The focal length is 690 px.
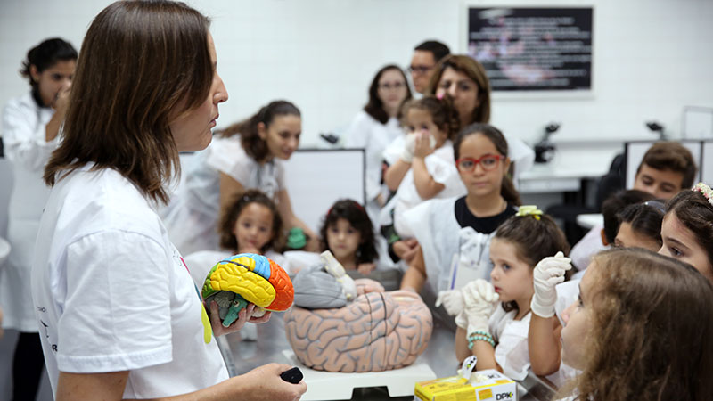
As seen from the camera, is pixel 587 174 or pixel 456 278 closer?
pixel 456 278

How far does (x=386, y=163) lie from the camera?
10.6ft

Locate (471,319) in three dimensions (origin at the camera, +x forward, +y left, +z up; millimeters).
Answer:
(1731, -286, -297)

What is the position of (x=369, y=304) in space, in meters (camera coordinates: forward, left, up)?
(1.69, -0.03, -0.25)

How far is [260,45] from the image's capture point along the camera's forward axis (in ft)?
18.3

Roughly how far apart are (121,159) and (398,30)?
515cm

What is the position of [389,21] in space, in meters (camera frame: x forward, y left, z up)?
(5.89, -0.28, 1.52)

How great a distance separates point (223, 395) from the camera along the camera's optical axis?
989 mm

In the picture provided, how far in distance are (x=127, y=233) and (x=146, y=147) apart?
0.15m

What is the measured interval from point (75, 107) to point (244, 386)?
1.57 ft

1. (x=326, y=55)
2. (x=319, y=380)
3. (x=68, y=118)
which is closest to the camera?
(x=68, y=118)

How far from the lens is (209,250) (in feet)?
10.0

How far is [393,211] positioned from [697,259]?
1563 millimetres

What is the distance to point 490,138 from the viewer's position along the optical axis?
2.17 m

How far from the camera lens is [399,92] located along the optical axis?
4.20 meters

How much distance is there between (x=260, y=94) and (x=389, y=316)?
4.21 meters

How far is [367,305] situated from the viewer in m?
1.68

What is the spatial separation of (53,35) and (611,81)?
4.83 m

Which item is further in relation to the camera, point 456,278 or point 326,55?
point 326,55

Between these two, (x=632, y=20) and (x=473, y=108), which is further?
(x=632, y=20)

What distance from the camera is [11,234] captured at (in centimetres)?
301

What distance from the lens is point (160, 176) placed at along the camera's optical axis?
1.03 meters

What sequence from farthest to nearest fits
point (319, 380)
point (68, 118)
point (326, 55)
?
point (326, 55) > point (319, 380) > point (68, 118)
